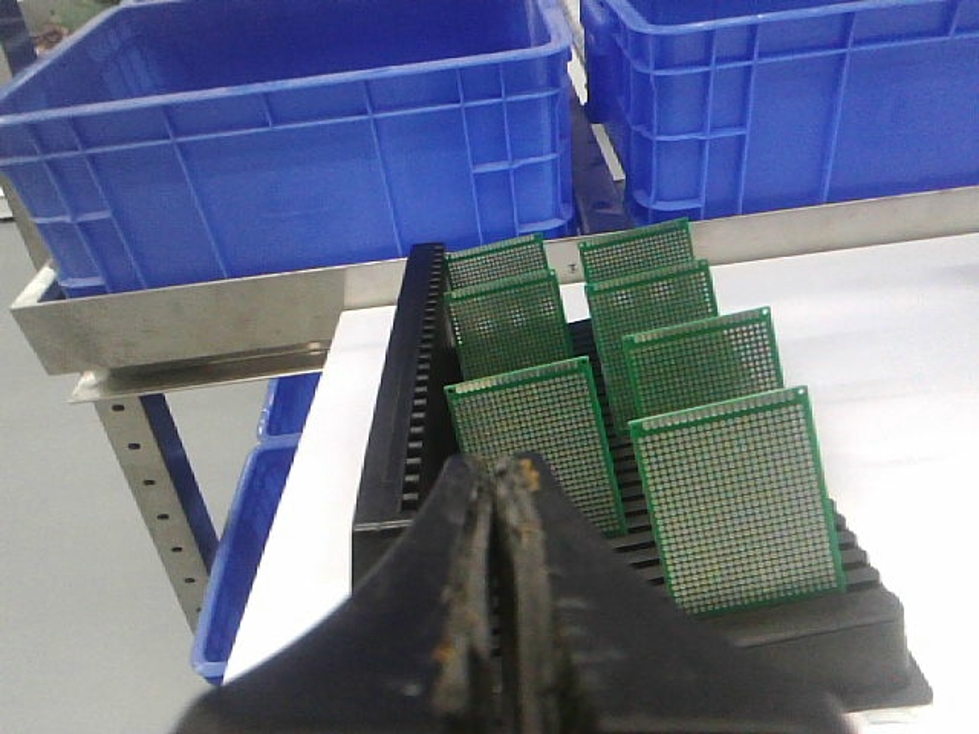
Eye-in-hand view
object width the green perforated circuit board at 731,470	5.9 centimeters
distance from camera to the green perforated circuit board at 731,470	25.7 centimeters
